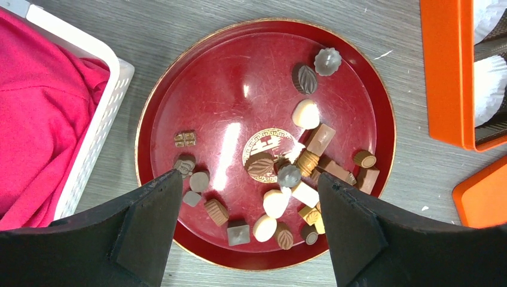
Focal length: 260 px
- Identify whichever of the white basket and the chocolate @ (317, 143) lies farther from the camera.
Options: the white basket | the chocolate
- the chocolate
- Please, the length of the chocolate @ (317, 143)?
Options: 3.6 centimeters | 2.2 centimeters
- 3.6 centimeters
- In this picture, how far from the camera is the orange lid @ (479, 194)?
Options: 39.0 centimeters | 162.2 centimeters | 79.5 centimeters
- 39.0 centimeters
